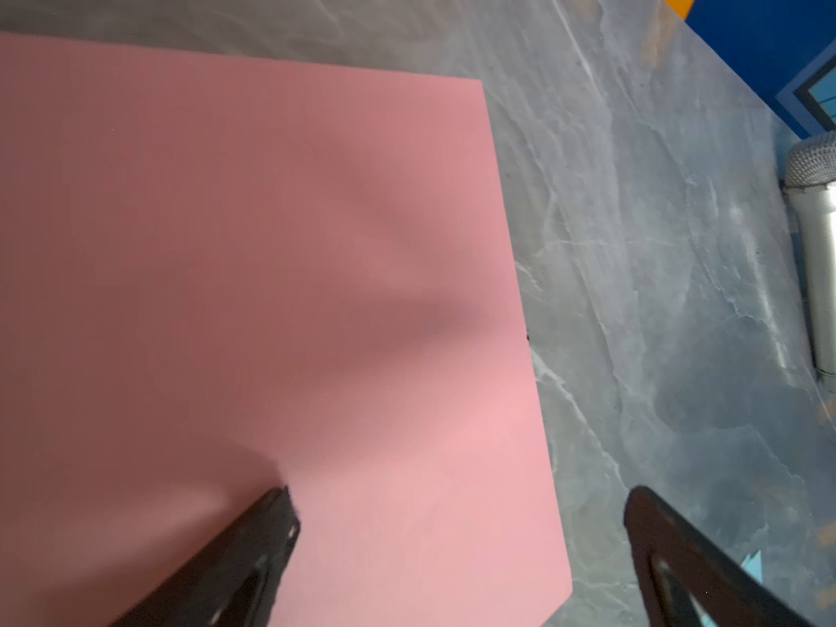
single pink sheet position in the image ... column 242, row 271
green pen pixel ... Not in this picture
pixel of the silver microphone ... column 831, row 260
